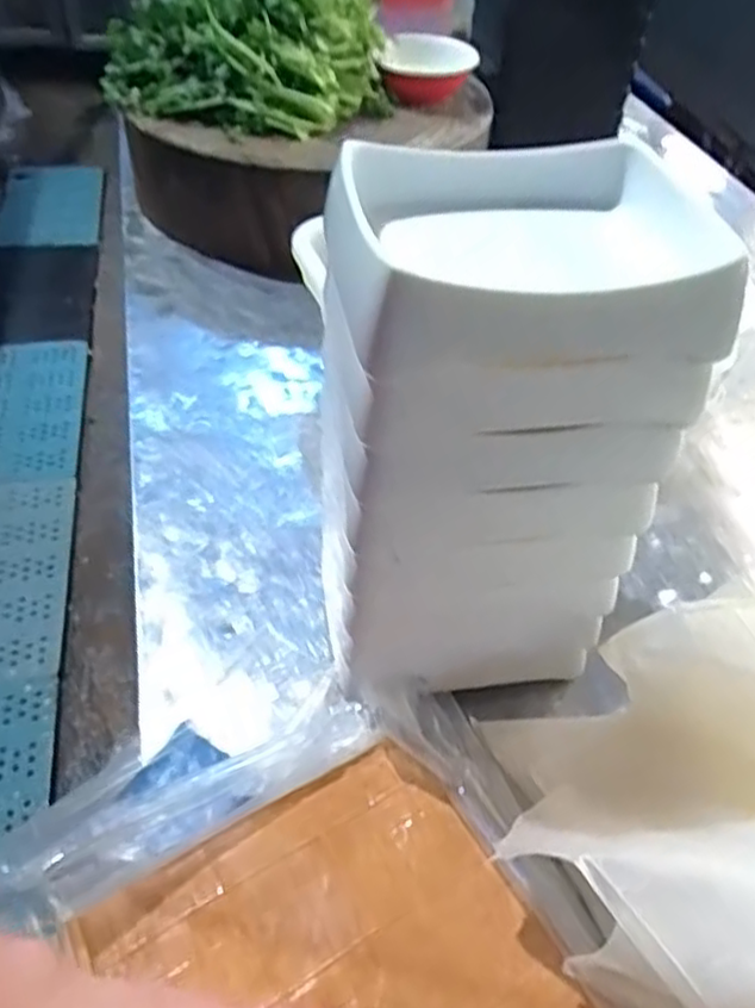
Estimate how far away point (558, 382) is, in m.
0.348
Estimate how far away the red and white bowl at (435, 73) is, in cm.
85.0
